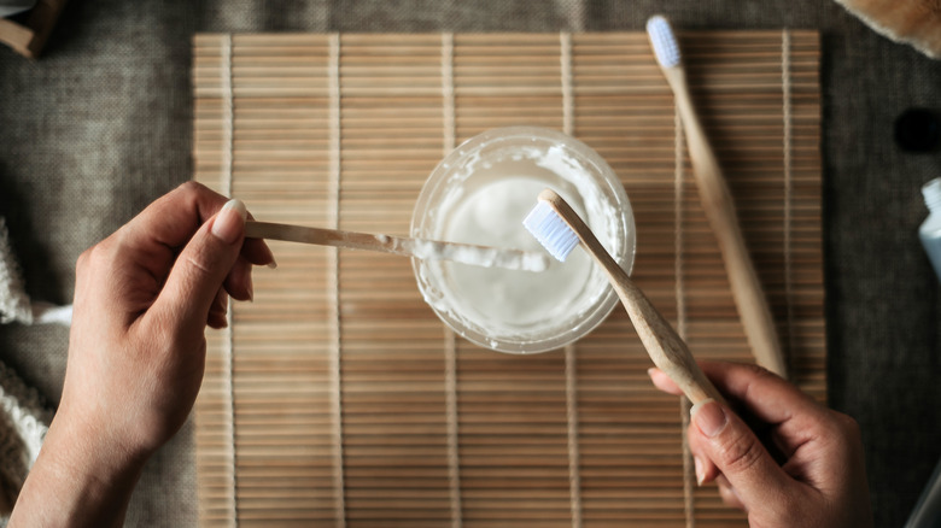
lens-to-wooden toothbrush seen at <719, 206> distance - 39 centimeters
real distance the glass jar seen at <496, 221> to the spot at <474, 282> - 3 centimeters
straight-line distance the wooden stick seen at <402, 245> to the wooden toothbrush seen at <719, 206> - 16 centimeters
